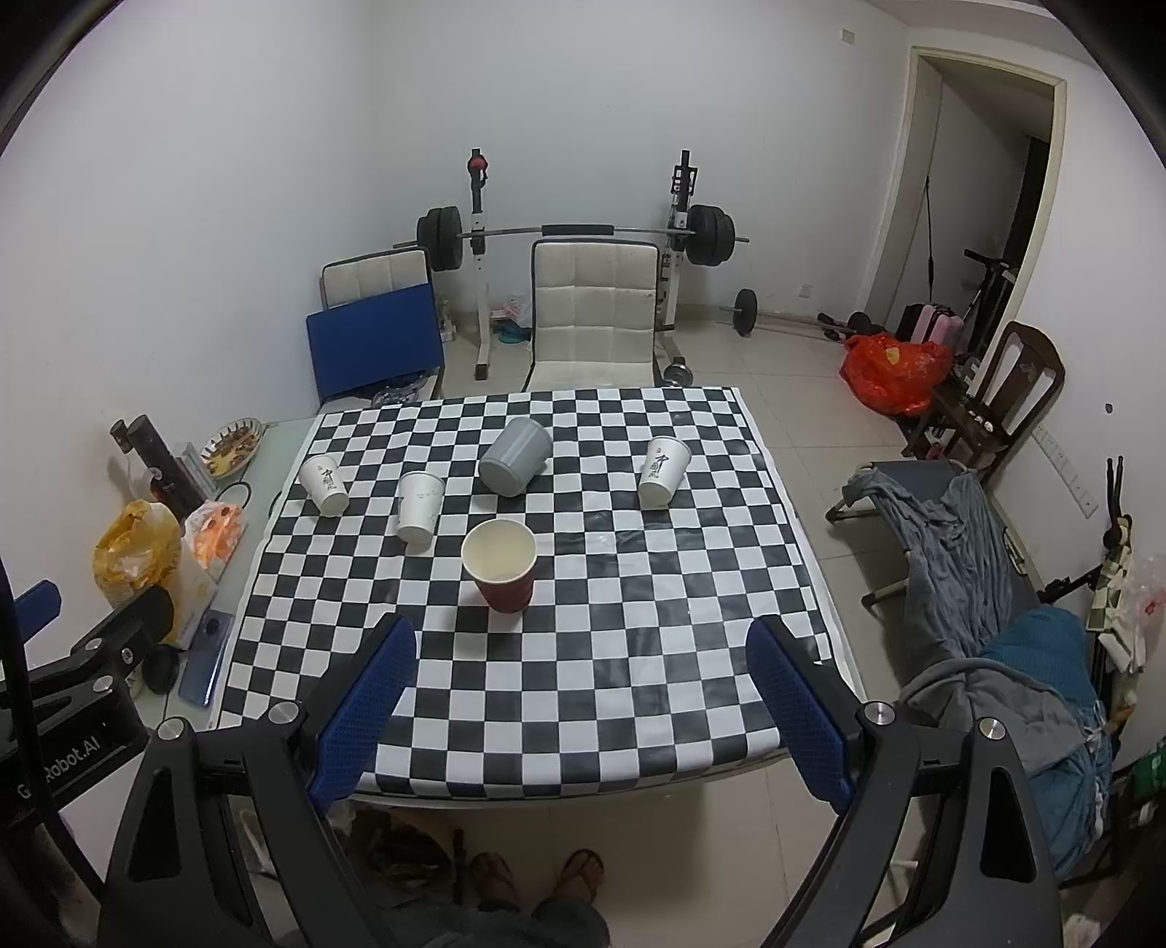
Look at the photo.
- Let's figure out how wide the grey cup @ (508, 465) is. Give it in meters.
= 0.082
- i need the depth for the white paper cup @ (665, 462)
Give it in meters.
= 0.689
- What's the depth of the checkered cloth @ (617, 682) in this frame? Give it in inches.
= 20.6
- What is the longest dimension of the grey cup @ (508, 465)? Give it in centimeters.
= 12.9
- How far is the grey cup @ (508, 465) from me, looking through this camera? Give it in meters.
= 0.665
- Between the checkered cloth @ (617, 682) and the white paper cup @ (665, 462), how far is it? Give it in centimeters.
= 33.9
